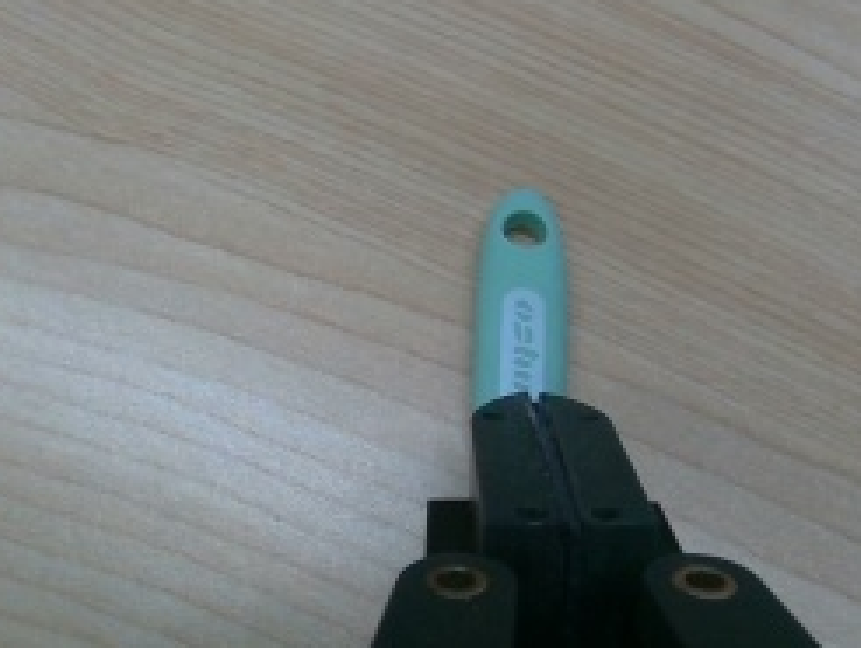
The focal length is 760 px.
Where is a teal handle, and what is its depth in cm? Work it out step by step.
Location: (523, 257)
Edge pixels: (477, 297), (565, 297)
Size in the image = 565 − 477 = 88 px
Physical size ≈ 1.5 cm
Distance = focal length × physical size / size in the image = 760 × 1.5 / 88 = 13.0 cm
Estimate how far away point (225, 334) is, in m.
0.126
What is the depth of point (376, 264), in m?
0.132
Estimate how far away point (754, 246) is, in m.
0.138
